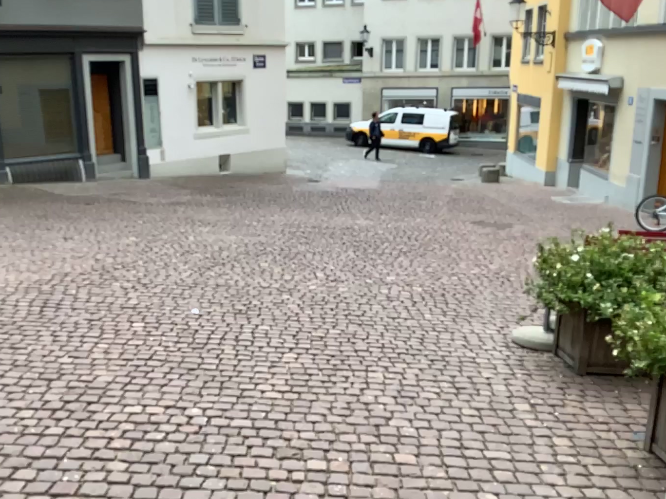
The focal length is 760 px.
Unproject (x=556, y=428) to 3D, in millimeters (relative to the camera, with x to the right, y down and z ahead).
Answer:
(1113, 899, 3879)

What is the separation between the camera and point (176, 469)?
10.3ft

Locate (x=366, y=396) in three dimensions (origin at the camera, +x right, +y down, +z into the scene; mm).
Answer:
(182, 805, 4185)

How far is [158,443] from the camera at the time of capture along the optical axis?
338 centimetres

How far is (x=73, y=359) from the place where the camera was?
14.6 ft

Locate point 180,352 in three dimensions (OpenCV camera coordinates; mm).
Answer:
(-964, 649, 4740)

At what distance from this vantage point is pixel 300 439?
354cm

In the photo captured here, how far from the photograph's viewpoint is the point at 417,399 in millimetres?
4174

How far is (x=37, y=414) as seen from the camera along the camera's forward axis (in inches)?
142

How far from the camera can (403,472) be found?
327 centimetres

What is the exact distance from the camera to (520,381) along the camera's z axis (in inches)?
181

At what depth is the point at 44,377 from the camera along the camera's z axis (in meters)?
4.10
